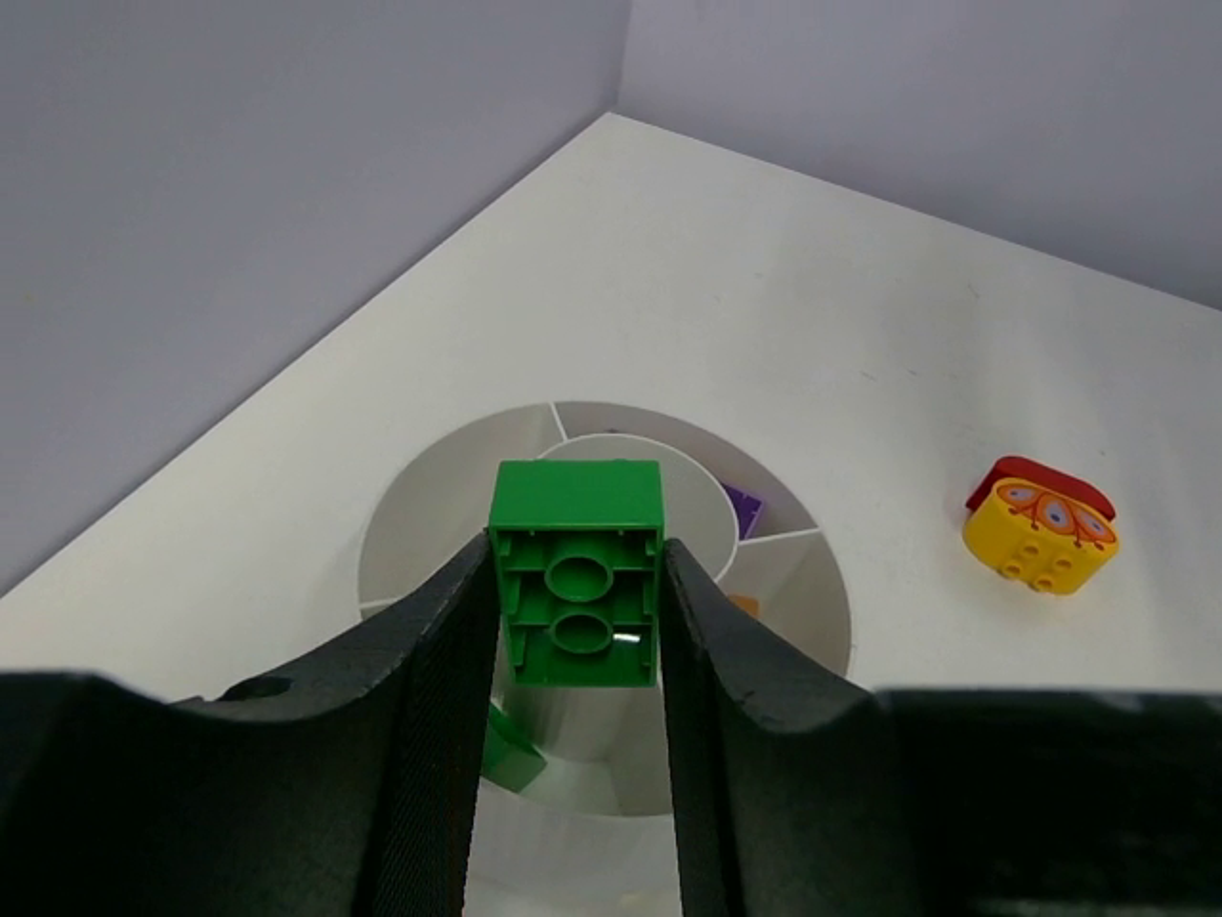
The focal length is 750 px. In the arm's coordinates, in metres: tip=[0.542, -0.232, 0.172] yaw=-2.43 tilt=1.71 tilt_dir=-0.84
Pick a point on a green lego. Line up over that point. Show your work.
Green lego: at (577, 572)
Where the gripper would land: (578, 551)
Gap right in the image ≈ 0.000 m
Gap up in the image ≈ -0.005 m
Image right, in the arm's axes = (cos(yaw), sin(yaw)) = (cos(-2.43), sin(-2.43)) = (-0.757, -0.653)
Image up, in the arm's axes = (-sin(yaw), cos(yaw)) = (0.653, -0.757)
Move = gap right × image right + gap up × image up = 0.000 × (-0.757, -0.653) + (-0.005) × (0.653, -0.757) = (-0.003, 0.004) m
New position = tip + move = (0.542, -0.232) + (-0.003, 0.004) = (0.539, -0.228) m
Length of the move = √((-0.003)² + 0.004²) = 0.005 m
Lined up already (within 0.02 m)? 0.005 < 0.02, so yes
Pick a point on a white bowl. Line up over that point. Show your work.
White bowl: at (432, 516)
Where the gripper would land: (578, 551)
Gap right in the image ≈ -0.046 m
Gap up in the image ≈ 0.081 m
Image right, in the arm's axes = (cos(yaw), sin(yaw)) = (cos(-2.43), sin(-2.43)) = (-0.757, -0.653)
Image up, in the arm's axes = (-sin(yaw), cos(yaw)) = (0.653, -0.757)
Move = gap right × image right + gap up × image up = -0.046 × (-0.757, -0.653) + 0.081 × (0.653, -0.757) = (0.088, -0.031) m
New position = tip + move = (0.542, -0.232) + (0.088, -0.031) = (0.630, -0.263) m
Length of the move = √(0.088² + (-0.031)²) = 0.093 m
Lined up already (within 0.02 m)? 0.093 ≥ 0.02, so no
